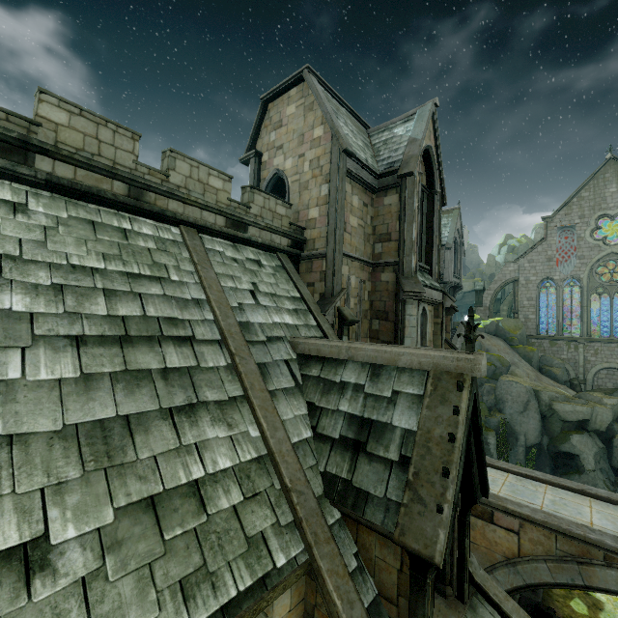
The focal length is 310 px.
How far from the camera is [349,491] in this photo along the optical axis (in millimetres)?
6242

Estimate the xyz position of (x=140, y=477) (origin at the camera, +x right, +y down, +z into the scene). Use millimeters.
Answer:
(-2550, 2550, 4676)

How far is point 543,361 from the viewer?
3506cm

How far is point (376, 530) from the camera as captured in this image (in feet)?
19.2

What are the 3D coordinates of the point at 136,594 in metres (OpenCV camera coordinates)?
(-2.14, 3.54, 3.83)

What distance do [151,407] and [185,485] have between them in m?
1.46

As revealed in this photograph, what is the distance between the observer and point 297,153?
14477mm

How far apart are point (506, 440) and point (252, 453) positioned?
27030 mm

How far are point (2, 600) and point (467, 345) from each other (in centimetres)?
736

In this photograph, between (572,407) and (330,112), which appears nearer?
(330,112)

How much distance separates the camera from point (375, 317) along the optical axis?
47.2 feet

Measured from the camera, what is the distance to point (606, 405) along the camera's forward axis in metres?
24.5

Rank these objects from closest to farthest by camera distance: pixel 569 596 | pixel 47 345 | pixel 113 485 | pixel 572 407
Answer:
1. pixel 113 485
2. pixel 47 345
3. pixel 569 596
4. pixel 572 407

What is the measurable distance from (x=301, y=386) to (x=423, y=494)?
3.84m

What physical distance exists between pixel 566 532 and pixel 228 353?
1145 cm

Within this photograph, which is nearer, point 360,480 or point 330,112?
point 360,480

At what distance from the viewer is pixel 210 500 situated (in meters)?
5.07

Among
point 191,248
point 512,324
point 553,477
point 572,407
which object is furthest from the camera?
point 512,324

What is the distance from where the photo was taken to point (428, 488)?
17.6ft

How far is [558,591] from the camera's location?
14.0 m

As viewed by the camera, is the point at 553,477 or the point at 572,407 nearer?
the point at 553,477

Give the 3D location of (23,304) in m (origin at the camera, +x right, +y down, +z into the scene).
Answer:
(-4.87, -0.07, 5.28)

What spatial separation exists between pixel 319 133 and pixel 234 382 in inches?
462
